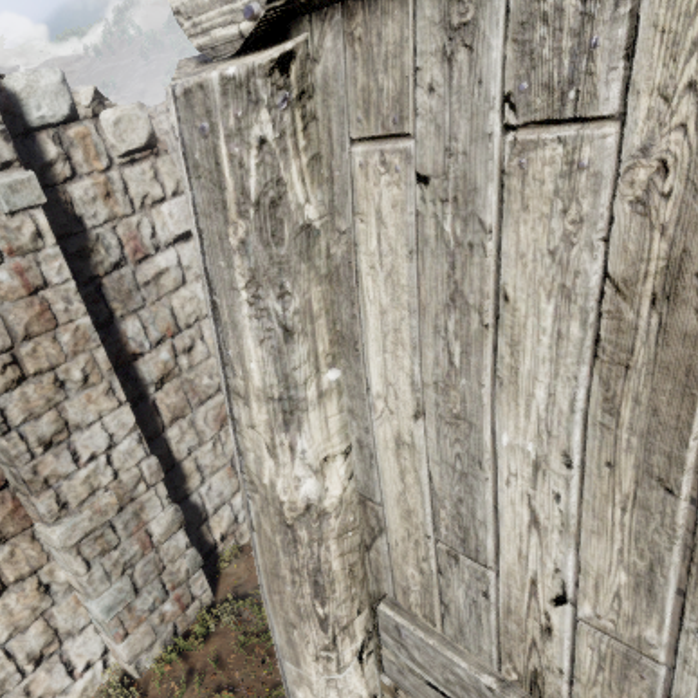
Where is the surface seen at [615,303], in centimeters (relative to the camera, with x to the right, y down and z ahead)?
(54, -8, 128)

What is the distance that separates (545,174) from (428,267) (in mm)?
387

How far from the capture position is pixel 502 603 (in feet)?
5.94

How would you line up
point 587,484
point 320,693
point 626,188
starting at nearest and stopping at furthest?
point 626,188 < point 587,484 < point 320,693

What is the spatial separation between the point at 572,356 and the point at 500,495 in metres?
0.50

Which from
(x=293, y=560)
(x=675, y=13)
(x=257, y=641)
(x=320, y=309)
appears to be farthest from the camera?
(x=257, y=641)

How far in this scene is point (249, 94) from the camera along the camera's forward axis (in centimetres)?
159

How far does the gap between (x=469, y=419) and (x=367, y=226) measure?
2.03 ft

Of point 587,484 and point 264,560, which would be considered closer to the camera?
point 587,484

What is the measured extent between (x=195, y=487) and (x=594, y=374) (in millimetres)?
6399

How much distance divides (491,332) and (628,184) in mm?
453

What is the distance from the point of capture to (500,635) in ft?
6.13

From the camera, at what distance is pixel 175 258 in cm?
672

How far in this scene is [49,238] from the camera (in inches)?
197

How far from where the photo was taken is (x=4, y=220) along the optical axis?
468 centimetres

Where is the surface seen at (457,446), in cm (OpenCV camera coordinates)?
(31, 30, 174)

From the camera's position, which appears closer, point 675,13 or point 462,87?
point 675,13

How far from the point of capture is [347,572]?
7.44 feet

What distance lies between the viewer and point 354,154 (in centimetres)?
167

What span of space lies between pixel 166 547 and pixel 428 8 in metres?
6.04

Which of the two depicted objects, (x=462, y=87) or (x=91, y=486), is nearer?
(x=462, y=87)

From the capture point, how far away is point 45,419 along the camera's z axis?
4954mm

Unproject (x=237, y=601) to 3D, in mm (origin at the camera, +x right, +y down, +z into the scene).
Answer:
(-1381, 3124, 6671)
